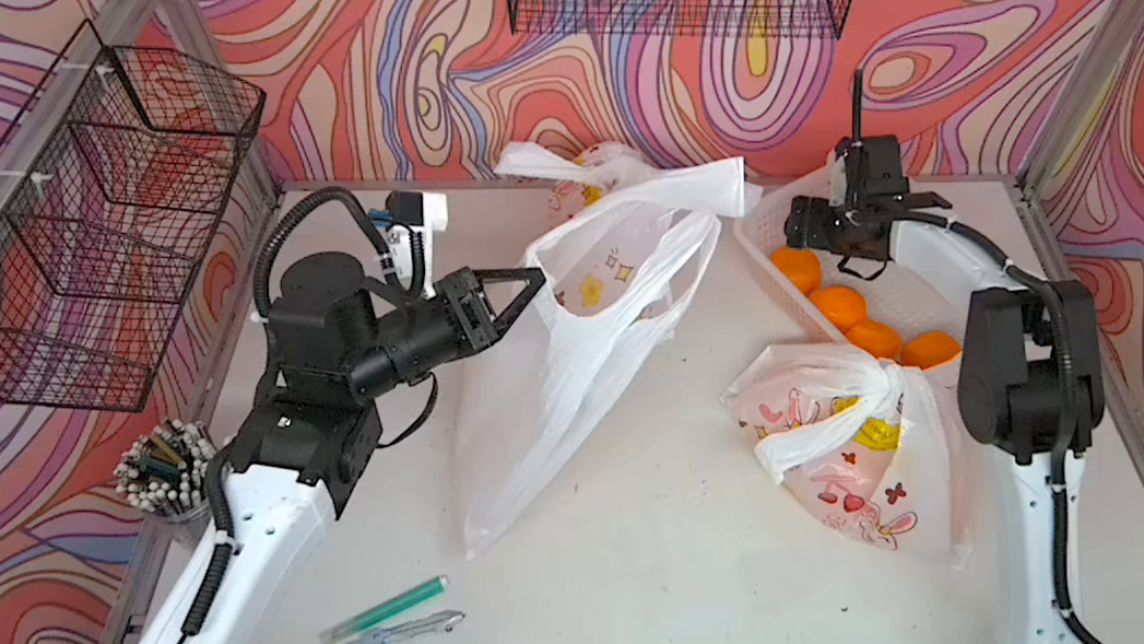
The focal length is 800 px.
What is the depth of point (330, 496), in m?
0.533
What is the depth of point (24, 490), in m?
0.758
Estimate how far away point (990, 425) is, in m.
0.641
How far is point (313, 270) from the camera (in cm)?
56.7
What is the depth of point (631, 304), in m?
0.627
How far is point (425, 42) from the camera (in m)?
1.086
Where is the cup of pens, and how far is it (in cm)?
(158, 463), 77.1 cm
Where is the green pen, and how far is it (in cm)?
(334, 630), 81.2 cm
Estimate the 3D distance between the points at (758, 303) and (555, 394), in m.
0.490
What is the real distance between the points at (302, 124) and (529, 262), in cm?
64.0
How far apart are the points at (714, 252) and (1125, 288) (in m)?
0.744
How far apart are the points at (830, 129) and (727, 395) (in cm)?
46.3
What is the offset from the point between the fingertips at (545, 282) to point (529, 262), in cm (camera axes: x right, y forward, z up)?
-1.5, 0.7, 1.7
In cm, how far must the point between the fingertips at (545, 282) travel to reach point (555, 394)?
9.9
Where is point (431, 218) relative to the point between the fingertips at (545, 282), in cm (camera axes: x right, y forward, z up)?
-9.0, -4.7, 5.4
